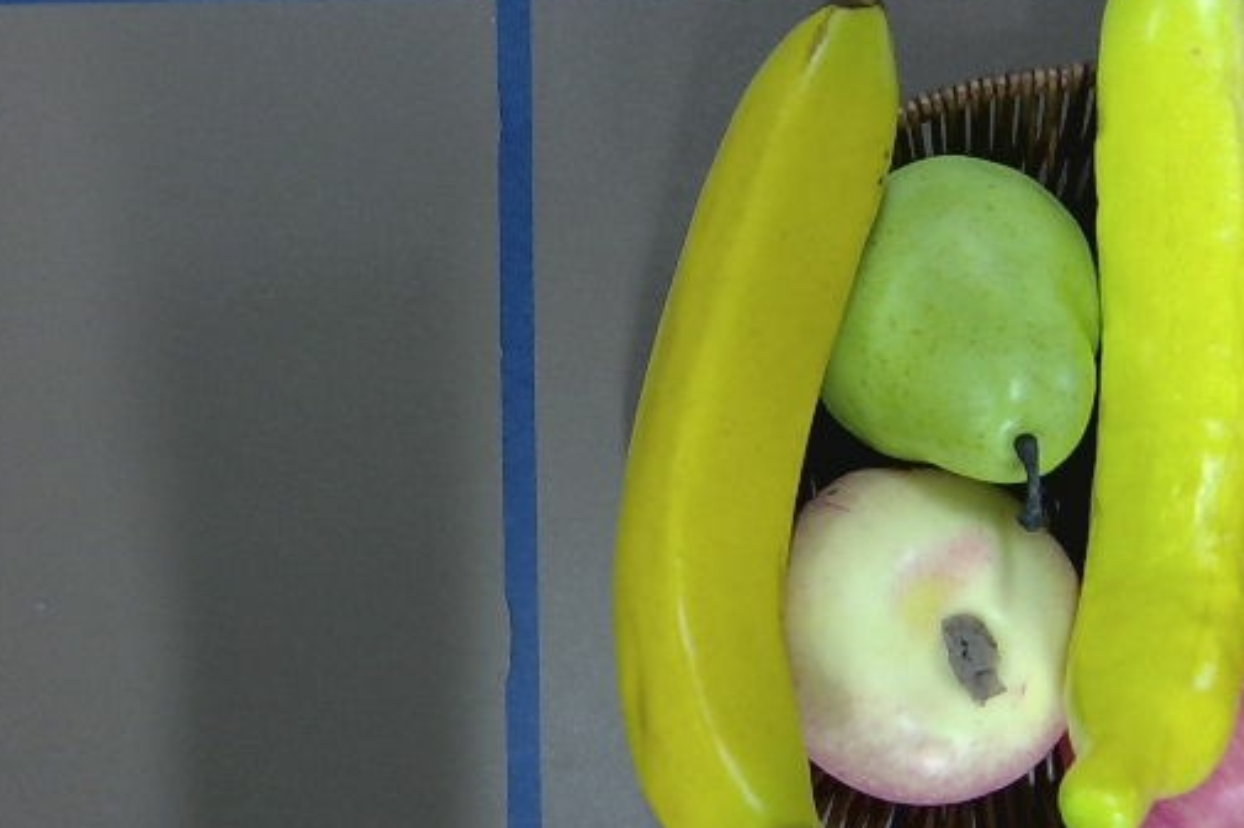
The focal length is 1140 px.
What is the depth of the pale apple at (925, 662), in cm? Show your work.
Real span ~ 7.7 cm
Opposite edges: (914, 805), (941, 473)
Span in the image = sqrt((941 - 914)**2 + (805 - 473)**2) = 333 px
Depth = focal length * real span / span in the image = 1140 * 7.7 / 333 = 26.4 cm
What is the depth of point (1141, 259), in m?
0.259
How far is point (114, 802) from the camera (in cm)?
34.6
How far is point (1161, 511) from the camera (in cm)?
24.9
